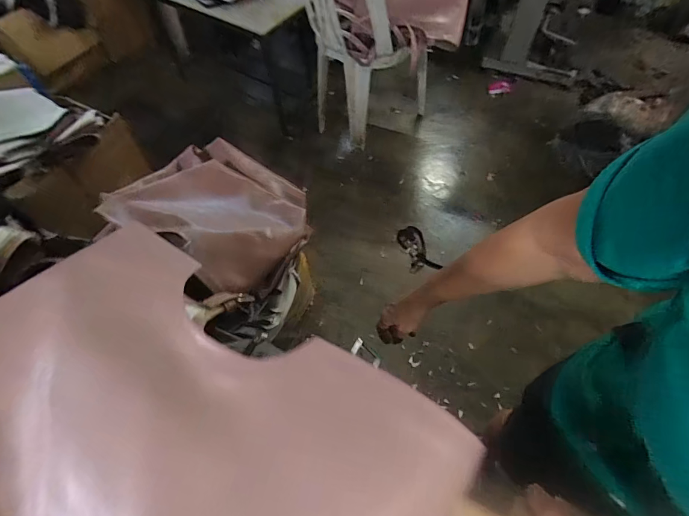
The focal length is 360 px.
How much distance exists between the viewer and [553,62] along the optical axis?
1.887m

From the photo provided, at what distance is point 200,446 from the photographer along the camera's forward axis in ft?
0.672

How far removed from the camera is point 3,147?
1.228 m

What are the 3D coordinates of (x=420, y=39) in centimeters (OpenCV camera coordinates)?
(26.3, -75.9, 126.0)

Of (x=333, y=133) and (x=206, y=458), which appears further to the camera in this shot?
(x=333, y=133)

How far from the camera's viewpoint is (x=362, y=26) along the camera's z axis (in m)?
1.206

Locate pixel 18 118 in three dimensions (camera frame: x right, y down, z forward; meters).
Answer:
(-1.127, -0.482, 1.253)

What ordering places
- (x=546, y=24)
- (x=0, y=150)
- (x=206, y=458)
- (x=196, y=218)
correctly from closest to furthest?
(x=206, y=458)
(x=196, y=218)
(x=0, y=150)
(x=546, y=24)

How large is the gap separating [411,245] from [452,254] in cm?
15.0

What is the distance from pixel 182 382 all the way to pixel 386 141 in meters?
1.666

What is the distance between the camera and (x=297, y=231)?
0.780 m

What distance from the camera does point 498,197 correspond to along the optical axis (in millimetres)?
1456

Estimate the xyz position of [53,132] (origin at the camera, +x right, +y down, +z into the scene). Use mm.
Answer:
(-1034, -446, 1287)

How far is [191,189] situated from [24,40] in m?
1.743

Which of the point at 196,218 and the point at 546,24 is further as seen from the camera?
the point at 546,24

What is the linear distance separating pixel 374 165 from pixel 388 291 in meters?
0.648

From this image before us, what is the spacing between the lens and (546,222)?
1.211ft

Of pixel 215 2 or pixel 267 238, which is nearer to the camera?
pixel 267 238

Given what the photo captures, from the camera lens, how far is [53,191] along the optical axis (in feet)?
3.670

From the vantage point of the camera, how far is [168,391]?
23.0 centimetres

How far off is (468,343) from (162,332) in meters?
1.075

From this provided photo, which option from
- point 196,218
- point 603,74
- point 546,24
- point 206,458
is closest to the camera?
point 206,458

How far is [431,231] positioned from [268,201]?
76.1 centimetres
